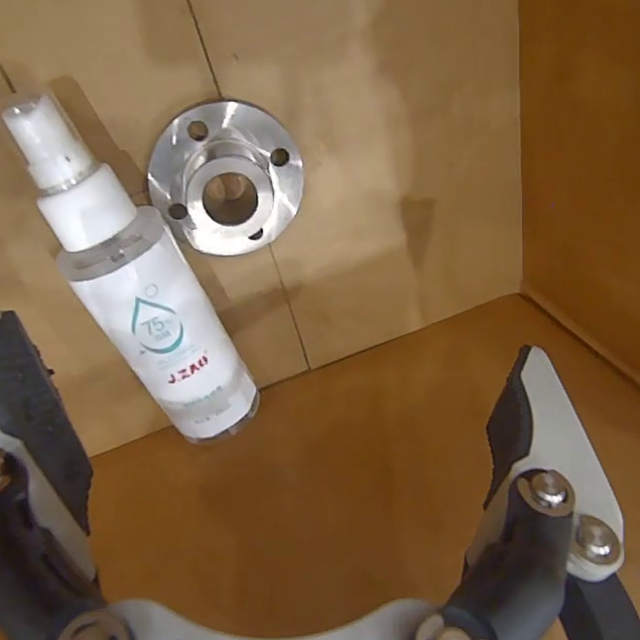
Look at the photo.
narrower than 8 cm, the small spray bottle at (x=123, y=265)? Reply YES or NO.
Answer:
YES
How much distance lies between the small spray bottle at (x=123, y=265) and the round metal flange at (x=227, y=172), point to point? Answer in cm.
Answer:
4.6 cm
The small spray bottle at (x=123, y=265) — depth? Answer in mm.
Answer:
158 mm
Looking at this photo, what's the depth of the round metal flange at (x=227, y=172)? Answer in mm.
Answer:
161 mm
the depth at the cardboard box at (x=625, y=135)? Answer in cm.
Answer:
14.4 cm
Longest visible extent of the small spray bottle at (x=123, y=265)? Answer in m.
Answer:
0.141 m
